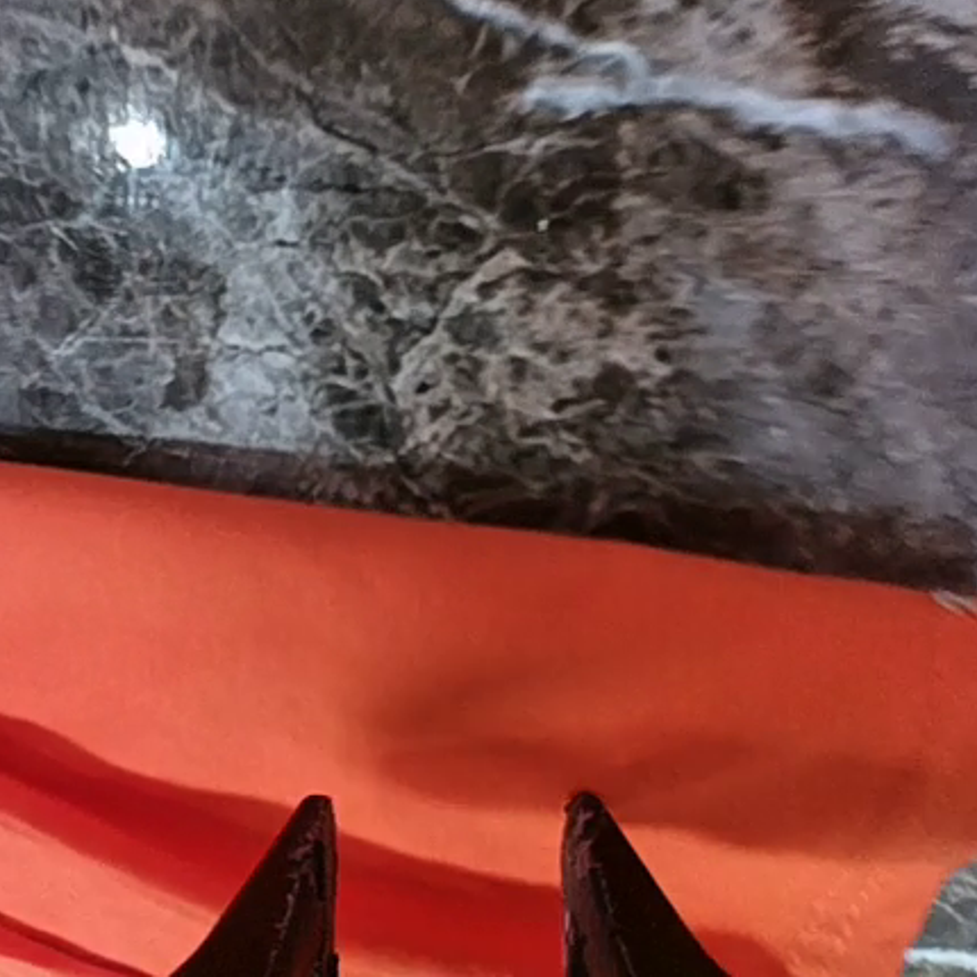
- Estimate the straight-line distance from the gripper tips to the orange cloth at column 46, row 698. [mm] Roughly is fine.
- Approximately 67 millimetres
